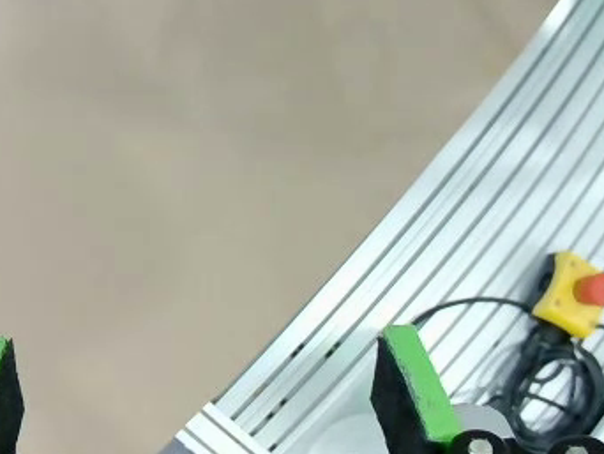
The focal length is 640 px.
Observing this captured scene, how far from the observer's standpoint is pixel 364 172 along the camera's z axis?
1.928 ft

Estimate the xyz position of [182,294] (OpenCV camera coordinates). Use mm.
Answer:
(-108, 62, 578)

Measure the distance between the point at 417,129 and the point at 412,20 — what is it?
0.105 m

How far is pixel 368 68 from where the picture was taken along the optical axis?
585 millimetres

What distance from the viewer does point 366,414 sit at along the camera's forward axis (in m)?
0.721

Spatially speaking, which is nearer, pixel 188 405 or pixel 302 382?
pixel 188 405

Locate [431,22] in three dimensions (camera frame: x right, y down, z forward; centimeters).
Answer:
(12.9, -19.3, 58.8)

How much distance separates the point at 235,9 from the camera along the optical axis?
572mm

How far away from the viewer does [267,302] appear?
58.5 cm

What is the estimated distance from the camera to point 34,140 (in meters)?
0.561

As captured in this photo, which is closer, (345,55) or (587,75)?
(345,55)

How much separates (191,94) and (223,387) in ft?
0.897

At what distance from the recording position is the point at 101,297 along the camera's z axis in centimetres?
57.2

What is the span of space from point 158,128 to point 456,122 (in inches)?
11.02

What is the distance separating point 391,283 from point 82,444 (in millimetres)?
379

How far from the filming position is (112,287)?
57.3cm

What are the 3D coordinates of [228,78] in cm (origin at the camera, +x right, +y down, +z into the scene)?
(-6.6, -13.6, 57.4)

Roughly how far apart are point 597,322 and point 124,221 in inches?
20.91

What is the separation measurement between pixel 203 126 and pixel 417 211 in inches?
11.18

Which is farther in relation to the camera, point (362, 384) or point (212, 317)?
point (362, 384)

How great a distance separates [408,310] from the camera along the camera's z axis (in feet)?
2.421
